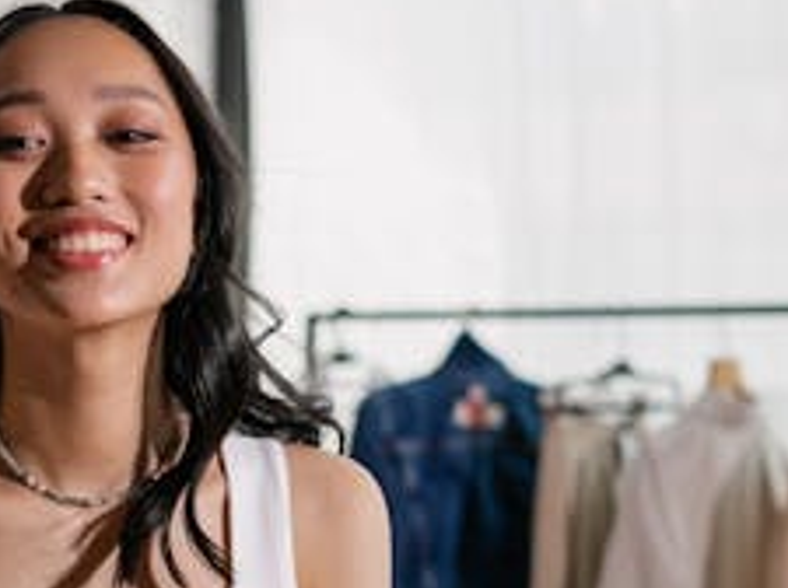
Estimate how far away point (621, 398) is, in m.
4.191
